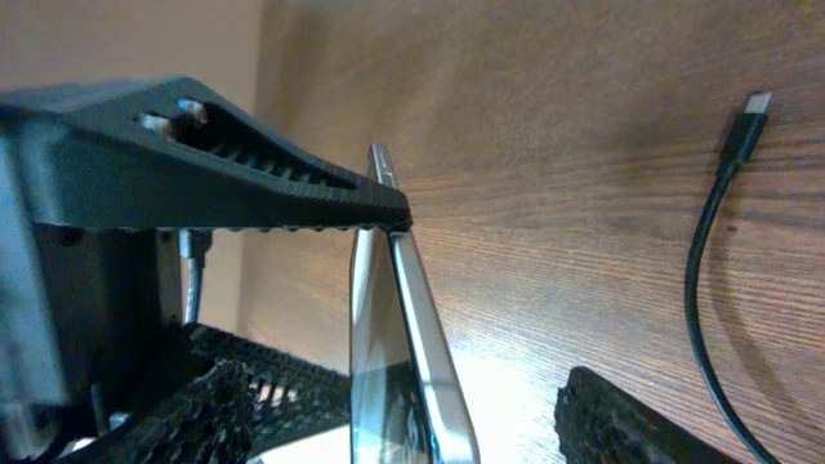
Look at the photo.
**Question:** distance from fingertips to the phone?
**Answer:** About 2.2 cm straight-line.

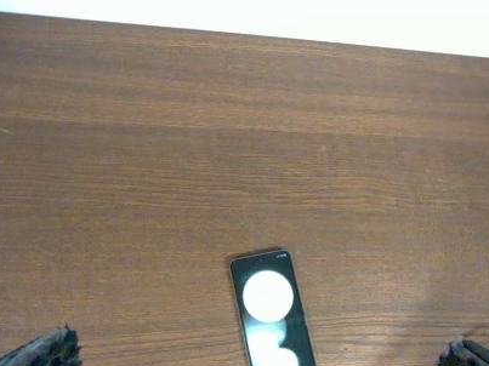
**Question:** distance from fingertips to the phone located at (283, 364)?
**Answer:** About 35.3 cm straight-line.

